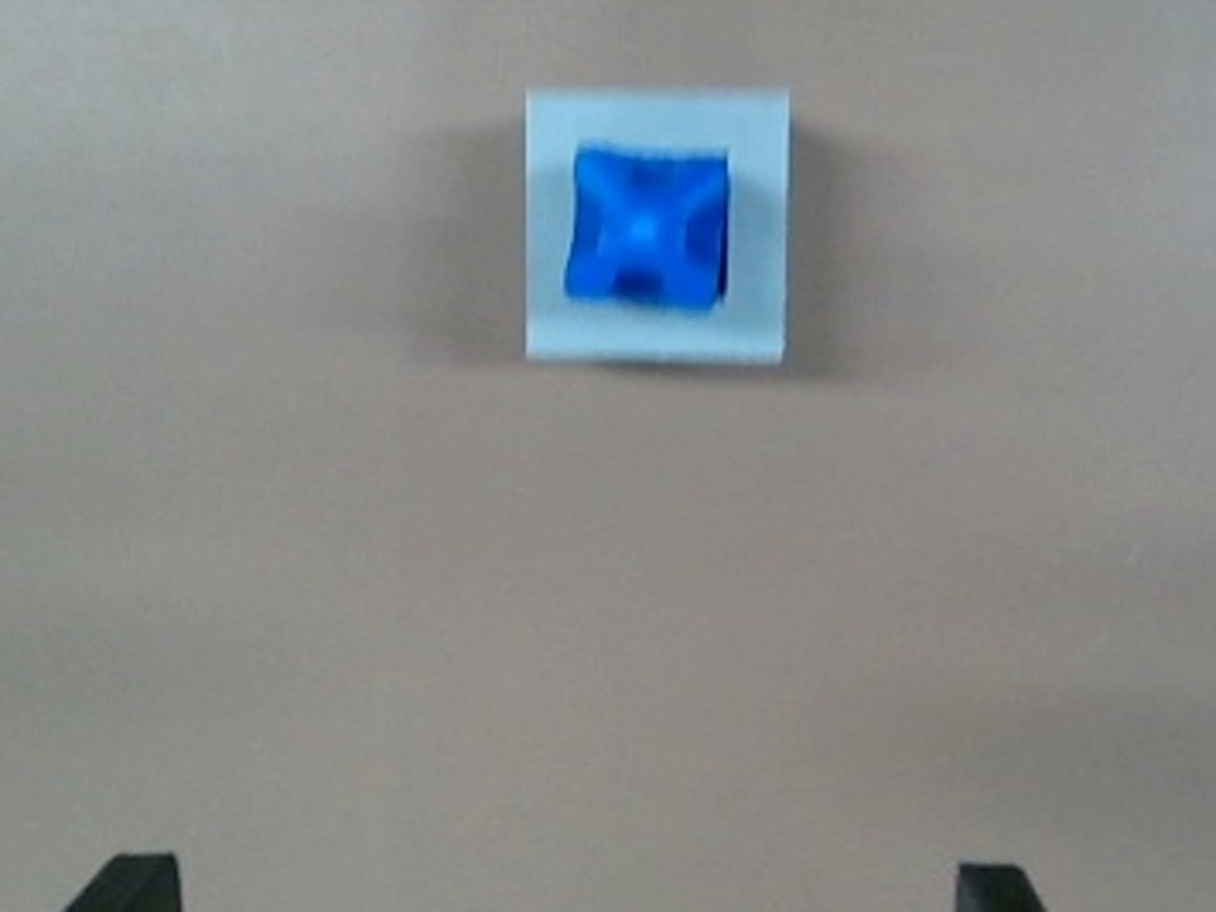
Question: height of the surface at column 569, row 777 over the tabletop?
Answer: 0.0 centimetres.

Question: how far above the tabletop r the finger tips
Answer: 38.8 centimetres.

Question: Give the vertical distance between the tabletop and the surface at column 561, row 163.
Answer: 7.7 centimetres.

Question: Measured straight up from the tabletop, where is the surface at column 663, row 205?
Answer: 8.3 centimetres.

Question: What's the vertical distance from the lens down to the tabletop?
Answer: 53.4 centimetres.

